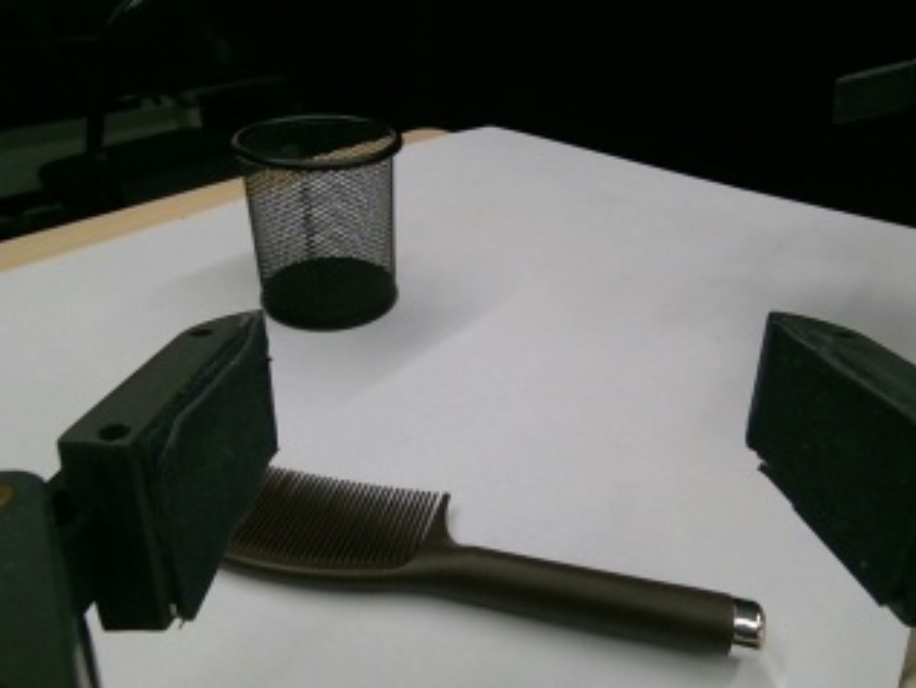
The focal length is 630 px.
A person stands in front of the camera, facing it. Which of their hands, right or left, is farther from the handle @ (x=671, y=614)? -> Right.
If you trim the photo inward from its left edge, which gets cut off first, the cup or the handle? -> The cup.
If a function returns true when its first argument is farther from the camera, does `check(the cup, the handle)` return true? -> Yes.
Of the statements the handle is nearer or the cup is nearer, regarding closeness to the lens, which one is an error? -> The cup is nearer.
